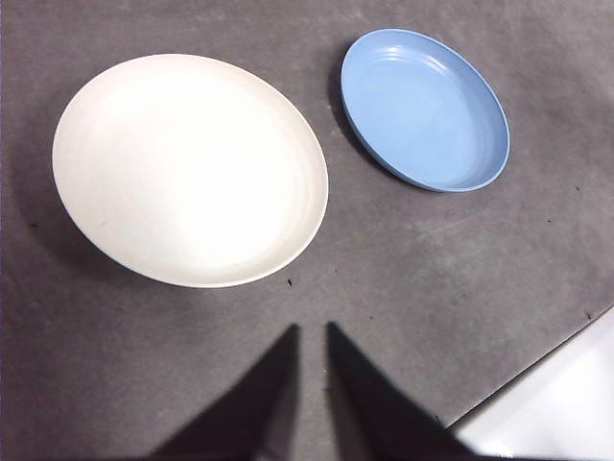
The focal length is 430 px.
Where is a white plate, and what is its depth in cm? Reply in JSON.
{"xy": [190, 175], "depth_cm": 34.8}
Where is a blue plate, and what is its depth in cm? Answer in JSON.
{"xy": [423, 110], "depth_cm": 48.2}
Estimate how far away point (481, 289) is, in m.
0.415
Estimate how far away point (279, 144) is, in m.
0.385
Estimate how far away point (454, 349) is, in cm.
37.8
